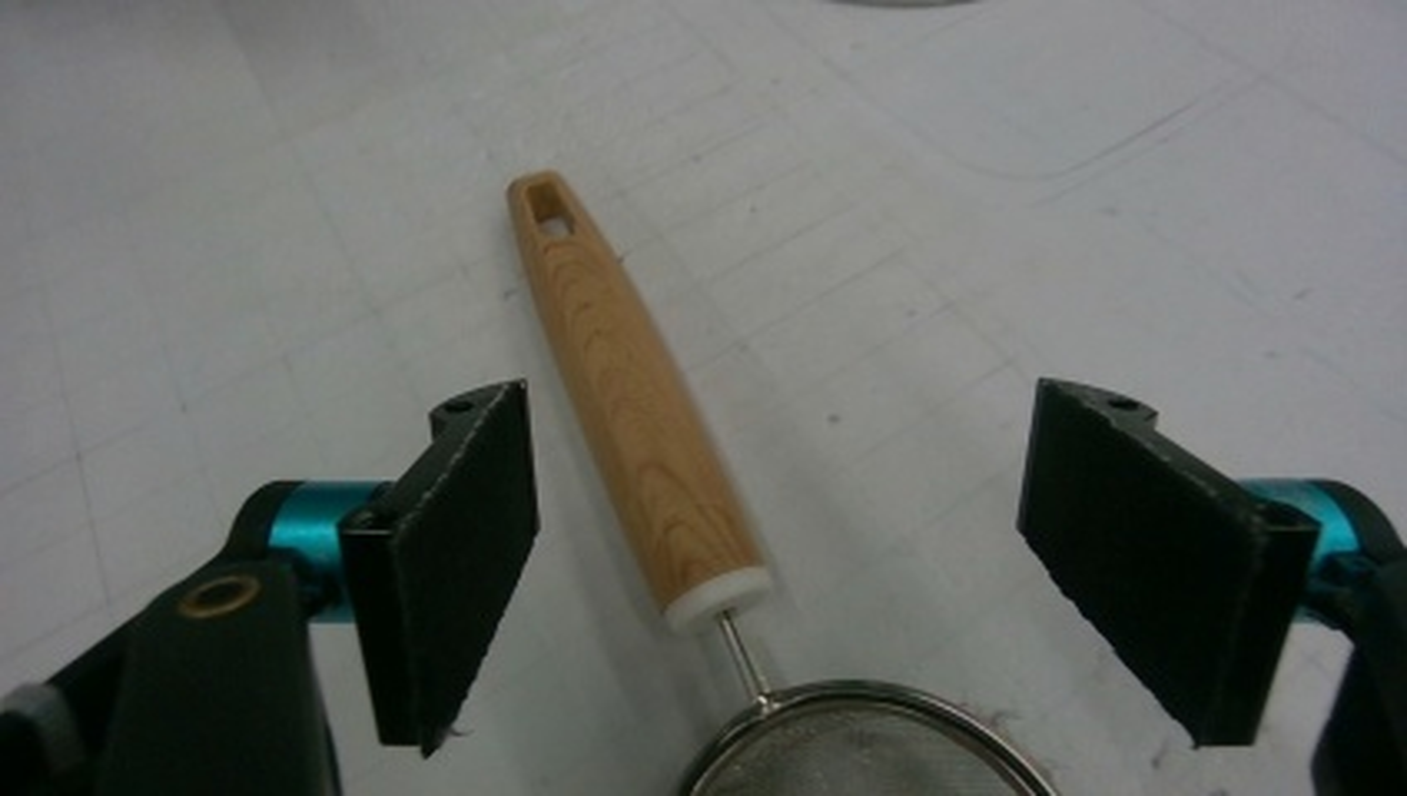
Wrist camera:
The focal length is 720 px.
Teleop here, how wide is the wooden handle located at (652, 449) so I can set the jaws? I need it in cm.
2.2 cm

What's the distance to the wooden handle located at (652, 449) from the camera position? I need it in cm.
Maybe 13.3 cm.

